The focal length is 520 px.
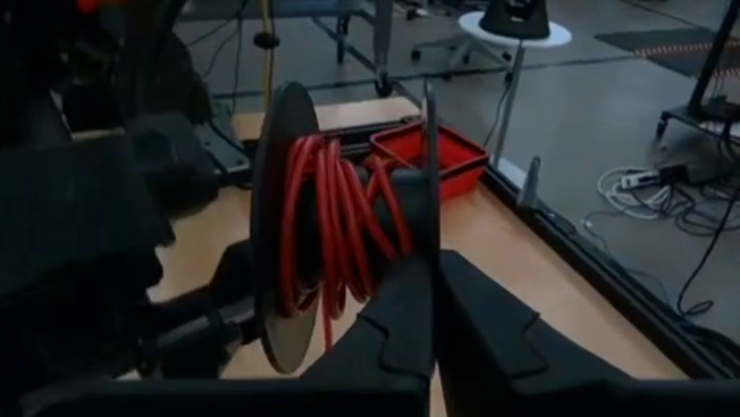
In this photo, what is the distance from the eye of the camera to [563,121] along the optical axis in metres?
2.67

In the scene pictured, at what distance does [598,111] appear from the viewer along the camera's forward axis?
281.5cm

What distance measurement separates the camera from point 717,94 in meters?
2.73

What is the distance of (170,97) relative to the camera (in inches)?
20.33

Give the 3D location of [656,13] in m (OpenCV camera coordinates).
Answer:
(2.655, -1.804, 4.587)

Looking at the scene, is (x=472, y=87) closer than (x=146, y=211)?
No

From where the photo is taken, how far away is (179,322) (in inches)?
7.41

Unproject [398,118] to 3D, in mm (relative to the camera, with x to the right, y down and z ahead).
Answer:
(43, -137, 775)

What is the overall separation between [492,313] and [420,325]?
11 millimetres

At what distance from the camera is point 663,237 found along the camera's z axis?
6.270 feet

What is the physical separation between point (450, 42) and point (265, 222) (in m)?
3.44

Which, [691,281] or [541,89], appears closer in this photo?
[691,281]

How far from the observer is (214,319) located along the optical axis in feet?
0.64

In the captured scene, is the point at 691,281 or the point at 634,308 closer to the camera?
the point at 634,308

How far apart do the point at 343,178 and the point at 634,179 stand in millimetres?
2392

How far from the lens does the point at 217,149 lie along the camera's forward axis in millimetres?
608

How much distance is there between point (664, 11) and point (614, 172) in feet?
10.94

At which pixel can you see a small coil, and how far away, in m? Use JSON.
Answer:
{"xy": [339, 221], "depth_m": 0.111}

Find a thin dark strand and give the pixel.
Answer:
(495,124)
